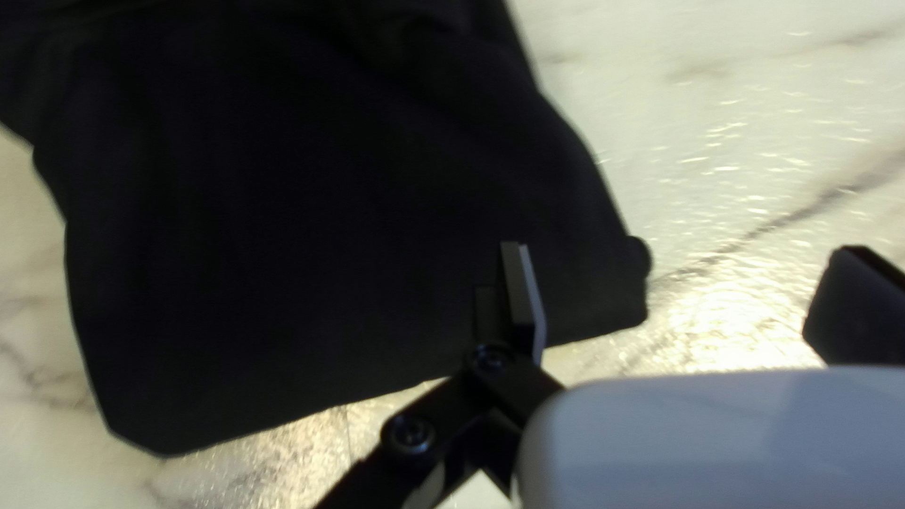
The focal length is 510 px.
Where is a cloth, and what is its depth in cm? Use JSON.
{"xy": [303, 151], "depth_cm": 22.7}
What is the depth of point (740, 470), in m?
0.063
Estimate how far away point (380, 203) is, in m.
0.221
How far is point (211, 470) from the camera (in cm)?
28.2
